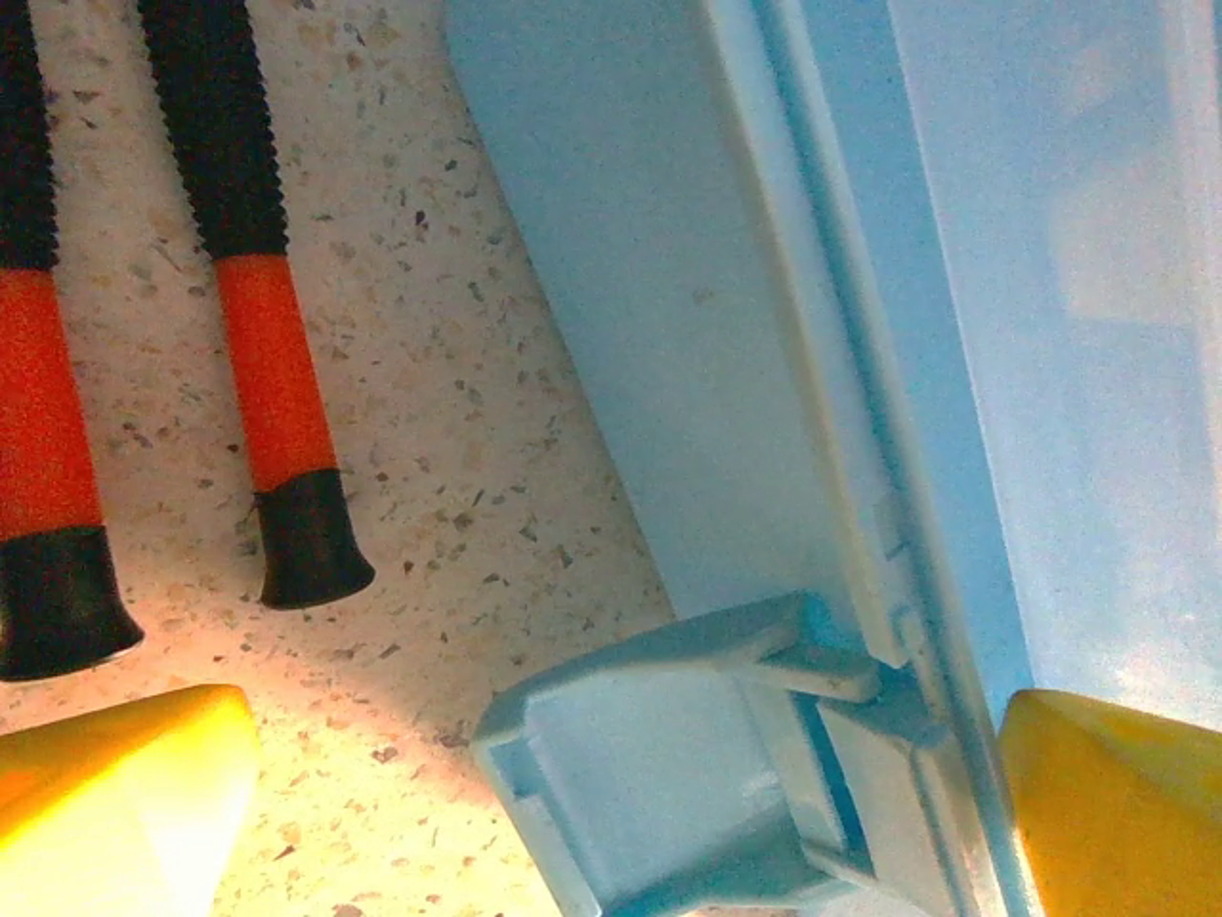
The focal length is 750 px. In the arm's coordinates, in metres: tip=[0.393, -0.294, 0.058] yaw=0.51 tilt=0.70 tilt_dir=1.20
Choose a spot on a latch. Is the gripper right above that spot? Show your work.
Latch: pixel (669, 765)
Spot straight below the gripper: (557, 689)
Gap right in the picture ≈ 0.017 m
Gap up in the picture ≈ -0.014 m
Picture right, in the arm's axes = (cos(yaw), sin(yaw)) = (cos(0.51), sin(0.51)) = (0.873, 0.488)
Picture up, in the arm's axes = (-sin(yaw), cos(yaw)) = (-0.488, 0.873)
Move = gap right · picture right + gap up · picture up = 0.017 · (0.873, 0.488) + (-0.014) · (-0.488, 0.873) = (0.022, -0.004) m
Goal = tip + move = (0.393, -0.294) + (0.022, -0.004) = (0.415, -0.298) m
Length of the move = √(0.022² + (-0.004)²) = 0.022 m
Lined up (within 0.02 m)? 0.022 ≥ 0.02, so no
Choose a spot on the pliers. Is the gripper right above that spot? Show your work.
Pliers: pixel (268, 344)
Spot straight below the gripper: (557, 689)
Gap right in the picture ≈ -0.036 m
Gap up in the picture ≈ 0.049 m
Picture right, in the arm's axes = (cos(yaw), sin(yaw)) = (cos(0.51), sin(0.51)) = (0.873, 0.488)
Picture up, in the arm's axes = (-sin(yaw), cos(yaw)) = (-0.488, 0.873)
Move = gap right · picture right + gap up · picture up = -0.036 · (0.873, 0.488) + 0.049 · (-0.488, 0.873) = (-0.055, 0.025) m
Goal = tip + move = (0.393, -0.294) + (-0.055, 0.025) = (0.338, -0.269) m
Length of the move = √((-0.055)² + 0.025²) = 0.060 m
Lined up (within 0.02 m)? 0.060 ≥ 0.02, so no
